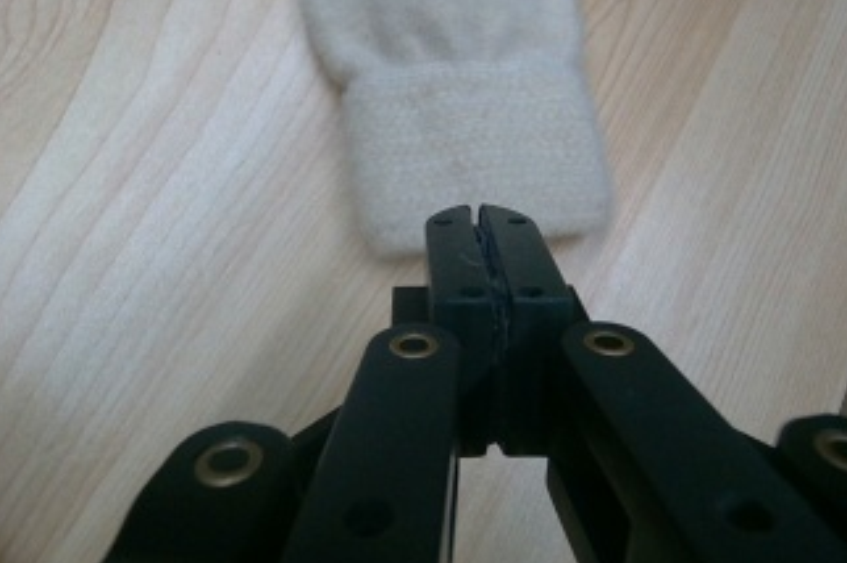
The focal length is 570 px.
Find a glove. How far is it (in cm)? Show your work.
Location: (445, 27)
Edge pixels: (347, 108), (580, 67)
Size in the image = sqrt((580 - 347)^2 + (108 - 67)^2) = 237 px
Physical size ≈ 7.2 cm
Depth = focal length * physical size / size in the image = 570 * 7.2 / 237 = 17.3 cm
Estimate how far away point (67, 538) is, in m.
0.132
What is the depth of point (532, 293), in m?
0.085
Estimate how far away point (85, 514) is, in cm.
13.4
